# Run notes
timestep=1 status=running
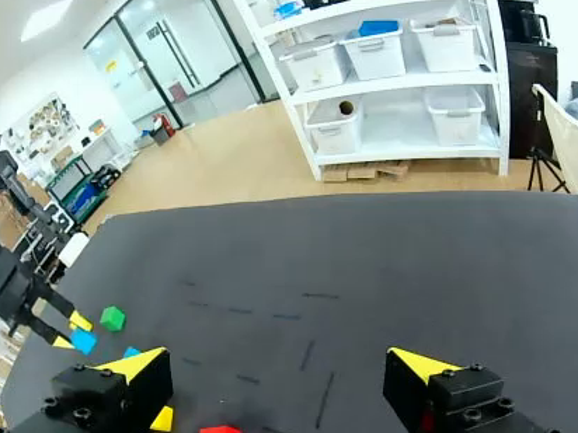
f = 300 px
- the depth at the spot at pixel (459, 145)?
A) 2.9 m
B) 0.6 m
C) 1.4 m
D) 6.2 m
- C) 1.4 m
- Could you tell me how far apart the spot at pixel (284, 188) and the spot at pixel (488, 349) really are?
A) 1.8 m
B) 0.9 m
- A) 1.8 m
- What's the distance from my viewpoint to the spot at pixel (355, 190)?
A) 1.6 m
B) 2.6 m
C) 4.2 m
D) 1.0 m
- A) 1.6 m
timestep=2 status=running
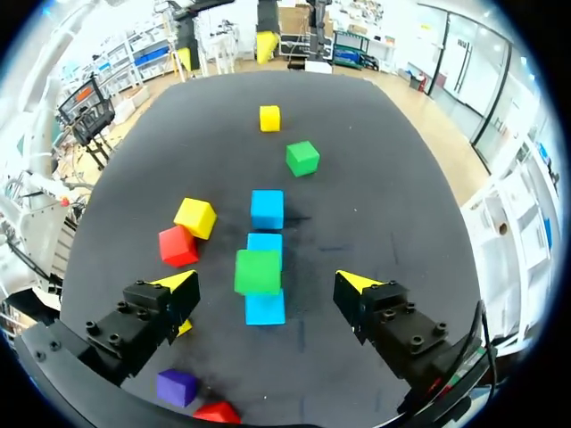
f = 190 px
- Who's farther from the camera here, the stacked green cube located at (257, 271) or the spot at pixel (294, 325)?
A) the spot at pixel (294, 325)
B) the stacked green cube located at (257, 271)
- A) the spot at pixel (294, 325)
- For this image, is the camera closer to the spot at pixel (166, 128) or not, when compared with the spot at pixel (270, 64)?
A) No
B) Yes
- B) Yes
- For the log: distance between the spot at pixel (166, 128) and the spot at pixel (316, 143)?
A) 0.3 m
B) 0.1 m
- A) 0.3 m
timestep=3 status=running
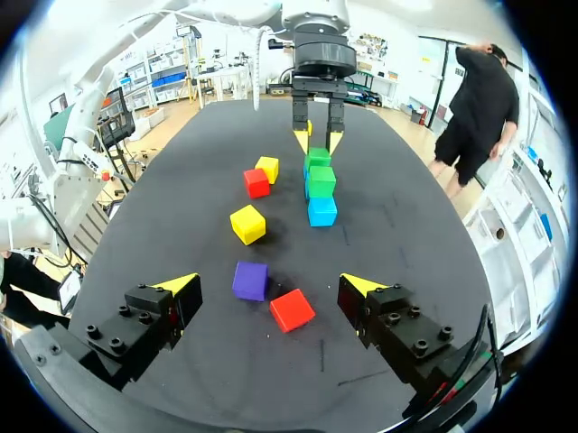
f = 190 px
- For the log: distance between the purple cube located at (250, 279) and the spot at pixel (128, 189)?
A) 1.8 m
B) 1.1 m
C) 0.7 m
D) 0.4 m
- A) 1.8 m
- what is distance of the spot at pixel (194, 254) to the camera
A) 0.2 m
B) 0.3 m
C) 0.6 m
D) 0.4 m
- A) 0.2 m
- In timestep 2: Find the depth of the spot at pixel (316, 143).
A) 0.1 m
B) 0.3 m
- B) 0.3 m
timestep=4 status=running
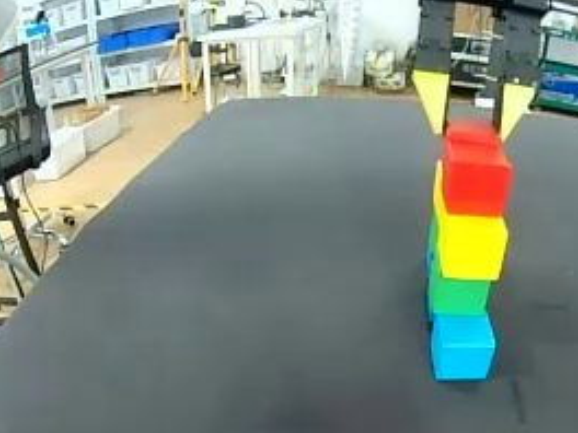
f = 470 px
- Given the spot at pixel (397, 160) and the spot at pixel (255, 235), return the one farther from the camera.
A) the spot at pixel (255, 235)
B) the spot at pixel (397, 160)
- B) the spot at pixel (397, 160)
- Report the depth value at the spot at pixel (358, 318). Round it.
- 0.3 m
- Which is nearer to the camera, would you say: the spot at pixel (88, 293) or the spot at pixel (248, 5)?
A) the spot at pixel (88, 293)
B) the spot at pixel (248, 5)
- A) the spot at pixel (88, 293)
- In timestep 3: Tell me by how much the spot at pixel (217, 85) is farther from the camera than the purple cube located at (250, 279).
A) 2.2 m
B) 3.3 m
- A) 2.2 m
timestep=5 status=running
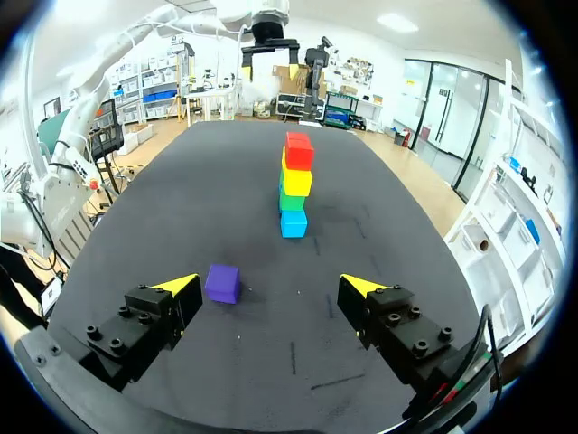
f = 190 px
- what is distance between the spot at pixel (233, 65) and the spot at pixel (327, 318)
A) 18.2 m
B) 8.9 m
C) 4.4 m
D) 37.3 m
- C) 4.4 m
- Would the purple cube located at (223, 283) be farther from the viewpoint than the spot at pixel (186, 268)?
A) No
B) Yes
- A) No
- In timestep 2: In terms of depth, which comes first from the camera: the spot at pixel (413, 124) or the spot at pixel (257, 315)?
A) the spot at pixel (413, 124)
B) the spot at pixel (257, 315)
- B) the spot at pixel (257, 315)
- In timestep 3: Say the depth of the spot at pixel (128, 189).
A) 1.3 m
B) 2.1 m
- A) 1.3 m
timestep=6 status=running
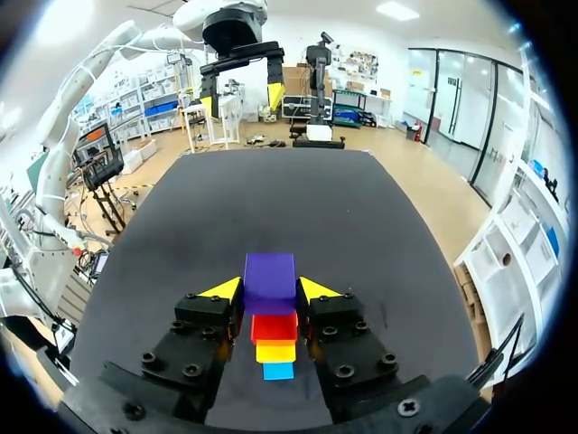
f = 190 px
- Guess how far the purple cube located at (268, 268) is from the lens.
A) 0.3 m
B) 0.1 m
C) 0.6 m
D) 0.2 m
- B) 0.1 m
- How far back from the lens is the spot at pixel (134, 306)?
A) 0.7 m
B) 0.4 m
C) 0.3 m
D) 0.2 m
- D) 0.2 m
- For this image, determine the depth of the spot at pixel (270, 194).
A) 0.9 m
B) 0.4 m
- B) 0.4 m
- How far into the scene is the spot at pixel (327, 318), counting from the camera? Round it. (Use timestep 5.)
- 0.2 m
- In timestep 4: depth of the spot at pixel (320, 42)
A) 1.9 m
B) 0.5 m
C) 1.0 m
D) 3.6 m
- D) 3.6 m
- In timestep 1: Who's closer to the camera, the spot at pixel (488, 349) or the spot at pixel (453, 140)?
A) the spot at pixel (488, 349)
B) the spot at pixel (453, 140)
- A) the spot at pixel (488, 349)
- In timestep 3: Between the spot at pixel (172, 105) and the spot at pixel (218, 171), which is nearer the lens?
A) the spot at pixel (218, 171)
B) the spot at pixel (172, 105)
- A) the spot at pixel (218, 171)
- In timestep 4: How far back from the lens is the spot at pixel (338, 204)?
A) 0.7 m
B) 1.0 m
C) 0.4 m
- C) 0.4 m
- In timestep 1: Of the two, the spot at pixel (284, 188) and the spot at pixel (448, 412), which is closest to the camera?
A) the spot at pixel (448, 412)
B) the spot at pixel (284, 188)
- A) the spot at pixel (448, 412)
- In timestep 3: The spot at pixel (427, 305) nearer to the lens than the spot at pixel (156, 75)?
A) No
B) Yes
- B) Yes
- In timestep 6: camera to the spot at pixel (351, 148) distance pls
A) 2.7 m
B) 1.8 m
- A) 2.7 m
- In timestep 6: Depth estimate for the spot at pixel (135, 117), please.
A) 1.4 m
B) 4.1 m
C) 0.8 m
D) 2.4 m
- D) 2.4 m
